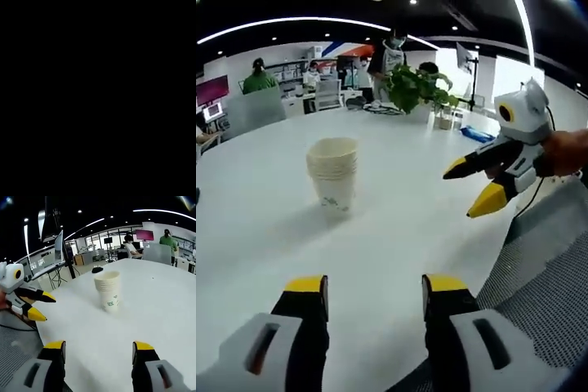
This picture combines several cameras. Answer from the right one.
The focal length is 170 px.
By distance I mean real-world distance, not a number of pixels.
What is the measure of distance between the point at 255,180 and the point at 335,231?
11.09 inches

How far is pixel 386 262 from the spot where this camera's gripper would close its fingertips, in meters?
0.104

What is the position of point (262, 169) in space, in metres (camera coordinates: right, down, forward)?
(-0.353, -0.074, 0.373)

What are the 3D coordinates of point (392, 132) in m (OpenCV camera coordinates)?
(0.005, -0.244, 0.637)

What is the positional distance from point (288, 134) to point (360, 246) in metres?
0.617

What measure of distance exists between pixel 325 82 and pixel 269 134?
2.360 metres

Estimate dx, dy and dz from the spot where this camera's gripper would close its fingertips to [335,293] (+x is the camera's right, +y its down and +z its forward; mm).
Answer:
(-49, 67, 52)

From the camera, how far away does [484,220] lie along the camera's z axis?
29.7 centimetres

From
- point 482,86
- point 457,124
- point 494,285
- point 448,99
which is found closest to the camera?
point 494,285

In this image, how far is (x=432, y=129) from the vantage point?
735mm

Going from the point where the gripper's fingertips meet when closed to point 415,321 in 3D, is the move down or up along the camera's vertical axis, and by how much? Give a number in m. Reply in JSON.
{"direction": "down", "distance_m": 0.092}

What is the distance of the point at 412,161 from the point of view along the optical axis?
45.5 centimetres

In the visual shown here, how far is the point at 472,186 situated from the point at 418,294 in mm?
294

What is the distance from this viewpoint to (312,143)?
0.510m

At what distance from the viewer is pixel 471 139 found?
692mm

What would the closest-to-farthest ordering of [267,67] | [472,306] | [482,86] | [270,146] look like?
1. [472,306]
2. [270,146]
3. [267,67]
4. [482,86]

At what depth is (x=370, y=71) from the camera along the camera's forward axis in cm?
139.2

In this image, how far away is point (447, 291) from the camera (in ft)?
0.269

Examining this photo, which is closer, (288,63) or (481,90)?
(288,63)

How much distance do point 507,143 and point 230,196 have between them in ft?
1.834

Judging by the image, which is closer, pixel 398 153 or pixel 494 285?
pixel 494 285

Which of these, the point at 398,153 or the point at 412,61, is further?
the point at 412,61

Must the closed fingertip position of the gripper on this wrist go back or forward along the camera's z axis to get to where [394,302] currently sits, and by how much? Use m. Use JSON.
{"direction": "forward", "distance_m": 0.053}

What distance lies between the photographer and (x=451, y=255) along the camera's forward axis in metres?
0.235

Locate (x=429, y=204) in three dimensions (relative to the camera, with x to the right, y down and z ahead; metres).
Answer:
(0.072, 0.016, 0.323)

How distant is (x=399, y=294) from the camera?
7.30 inches

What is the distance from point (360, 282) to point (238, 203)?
31.4 cm
